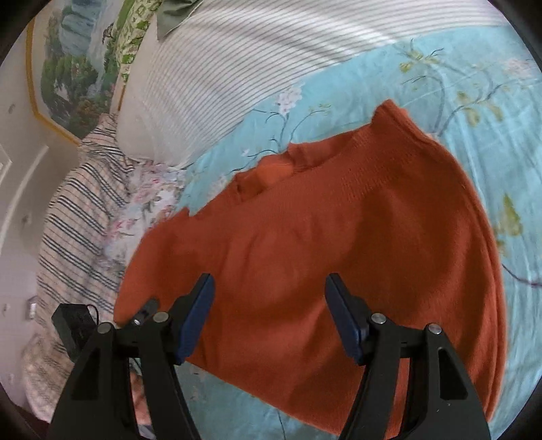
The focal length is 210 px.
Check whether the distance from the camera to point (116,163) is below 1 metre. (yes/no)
Yes
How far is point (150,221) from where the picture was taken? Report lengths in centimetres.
Roughly 61.3 centimetres
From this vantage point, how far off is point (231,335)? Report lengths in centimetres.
Roughly 19.8 centimetres
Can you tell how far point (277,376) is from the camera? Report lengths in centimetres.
Roughly 15.4 centimetres
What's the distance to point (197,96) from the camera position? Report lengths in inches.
Roughly 15.5 inches
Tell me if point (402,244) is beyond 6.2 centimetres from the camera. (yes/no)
Yes
